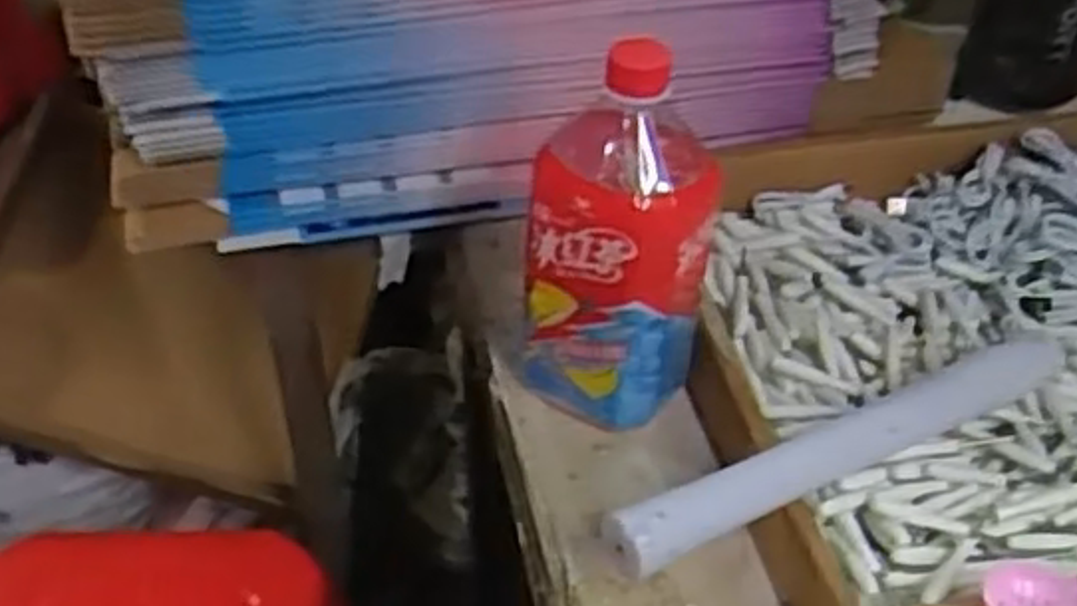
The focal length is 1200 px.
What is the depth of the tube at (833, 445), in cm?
60.9
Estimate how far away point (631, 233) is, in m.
0.60
